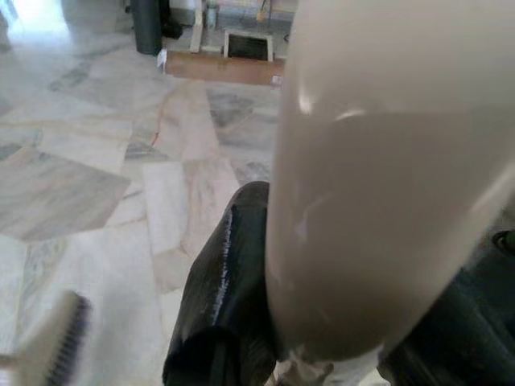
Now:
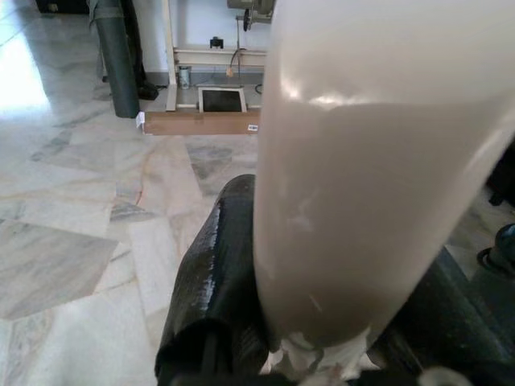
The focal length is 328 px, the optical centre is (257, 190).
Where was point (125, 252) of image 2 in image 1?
[137, 192]
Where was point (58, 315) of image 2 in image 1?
[70, 243]
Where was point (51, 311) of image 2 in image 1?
[64, 239]
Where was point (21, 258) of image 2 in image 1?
[37, 185]
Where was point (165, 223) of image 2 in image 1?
[179, 168]
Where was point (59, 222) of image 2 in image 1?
[75, 154]
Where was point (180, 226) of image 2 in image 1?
[194, 172]
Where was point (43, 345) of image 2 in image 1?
[55, 268]
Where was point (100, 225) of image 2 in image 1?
[115, 162]
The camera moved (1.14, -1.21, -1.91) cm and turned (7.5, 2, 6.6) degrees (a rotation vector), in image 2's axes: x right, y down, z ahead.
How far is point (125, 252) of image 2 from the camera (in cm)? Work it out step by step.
Match in image 1: (137, 192)
Lens distortion: small
Without the rotation = (137, 192) rotated by (-7.5, -2, -6.6) degrees = (126, 250)
Parallax in y = 250 − 252 = -2 px, too small to triangulate
Estimated depth ≈ 101.0 cm
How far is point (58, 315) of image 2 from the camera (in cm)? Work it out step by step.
Match in image 1: (70, 243)
Lens distortion: small
Without the rotation = (70, 243) rotated by (-7.5, -2, -6.6) degrees = (58, 313)
Parallax in y = 313 − 315 = -2 px, too small to triangulate
Estimated depth ≈ 84.7 cm
